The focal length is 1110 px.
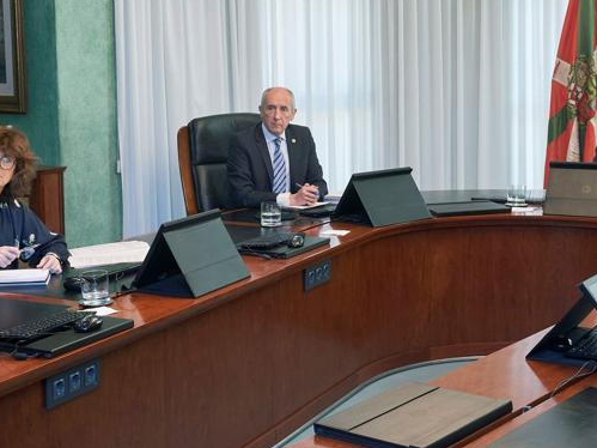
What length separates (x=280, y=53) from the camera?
710 centimetres

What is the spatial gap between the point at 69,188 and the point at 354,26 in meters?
2.37

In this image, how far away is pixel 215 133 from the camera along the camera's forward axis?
543cm

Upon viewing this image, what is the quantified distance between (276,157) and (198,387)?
6.93ft

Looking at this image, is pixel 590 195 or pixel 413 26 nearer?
pixel 590 195

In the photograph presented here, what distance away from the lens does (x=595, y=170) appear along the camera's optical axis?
4946mm

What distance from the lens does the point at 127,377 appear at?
10.5 ft

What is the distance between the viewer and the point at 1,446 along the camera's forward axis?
2.72 m

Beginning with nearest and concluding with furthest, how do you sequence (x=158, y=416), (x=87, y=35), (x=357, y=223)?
(x=158, y=416) < (x=357, y=223) < (x=87, y=35)

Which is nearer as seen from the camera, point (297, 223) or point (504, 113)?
point (297, 223)

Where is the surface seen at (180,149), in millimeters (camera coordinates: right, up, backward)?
(-575, 364, -5369)

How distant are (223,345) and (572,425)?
1.54 metres

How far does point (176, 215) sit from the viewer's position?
659cm

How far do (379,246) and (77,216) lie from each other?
2.03 m

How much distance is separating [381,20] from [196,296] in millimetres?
4330

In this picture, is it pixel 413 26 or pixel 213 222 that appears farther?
pixel 413 26

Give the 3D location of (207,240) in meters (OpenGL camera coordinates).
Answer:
(-0.30, -0.05, -3.62)

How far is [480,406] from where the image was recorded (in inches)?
96.5

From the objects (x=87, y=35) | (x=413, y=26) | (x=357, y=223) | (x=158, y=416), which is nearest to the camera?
(x=158, y=416)

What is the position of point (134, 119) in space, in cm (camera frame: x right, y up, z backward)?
(-93, 59, -625)

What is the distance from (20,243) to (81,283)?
764mm

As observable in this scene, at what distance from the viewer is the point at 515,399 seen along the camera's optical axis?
2.57 m

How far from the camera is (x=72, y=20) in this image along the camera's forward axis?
5920 millimetres
